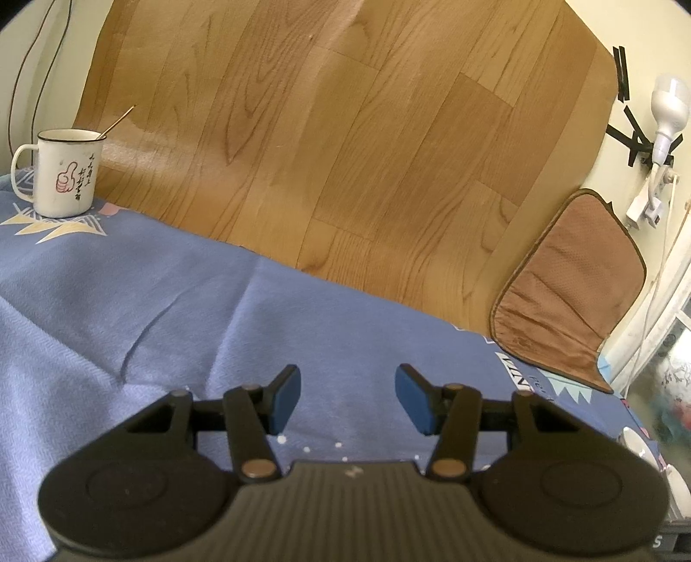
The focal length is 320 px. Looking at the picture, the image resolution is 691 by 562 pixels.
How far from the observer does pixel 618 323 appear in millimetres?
558

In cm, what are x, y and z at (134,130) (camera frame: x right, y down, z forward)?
(-29.8, -22.5, 31.6)

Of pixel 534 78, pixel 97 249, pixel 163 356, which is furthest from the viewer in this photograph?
pixel 534 78

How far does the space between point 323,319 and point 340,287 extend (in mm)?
75

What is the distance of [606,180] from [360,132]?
0.43 m

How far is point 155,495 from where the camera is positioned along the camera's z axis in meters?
0.04

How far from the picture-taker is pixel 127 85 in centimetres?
28.1

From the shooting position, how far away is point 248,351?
0.699ft

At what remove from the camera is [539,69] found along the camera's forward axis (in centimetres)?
30.5

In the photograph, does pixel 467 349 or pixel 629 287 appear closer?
pixel 467 349

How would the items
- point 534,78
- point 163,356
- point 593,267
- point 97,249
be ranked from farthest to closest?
point 593,267 → point 534,78 → point 97,249 → point 163,356

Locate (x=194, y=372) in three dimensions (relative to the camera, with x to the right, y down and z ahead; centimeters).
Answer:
(-9.6, 4.6, 17.5)

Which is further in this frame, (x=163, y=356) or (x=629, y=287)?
(x=629, y=287)

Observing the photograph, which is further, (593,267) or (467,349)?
(593,267)

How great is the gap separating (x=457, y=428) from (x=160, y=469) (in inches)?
2.76

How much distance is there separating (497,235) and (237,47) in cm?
44.6

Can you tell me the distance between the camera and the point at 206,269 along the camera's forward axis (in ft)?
0.92

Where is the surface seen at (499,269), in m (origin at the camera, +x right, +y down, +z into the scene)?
(0.232, -0.043, 0.473)

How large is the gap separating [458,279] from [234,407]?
0.44 m

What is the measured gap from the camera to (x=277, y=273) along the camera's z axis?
0.33 m

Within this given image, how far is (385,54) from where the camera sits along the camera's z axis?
30.8 cm

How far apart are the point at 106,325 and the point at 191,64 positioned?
0.34 m

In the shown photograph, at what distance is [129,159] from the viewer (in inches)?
12.76
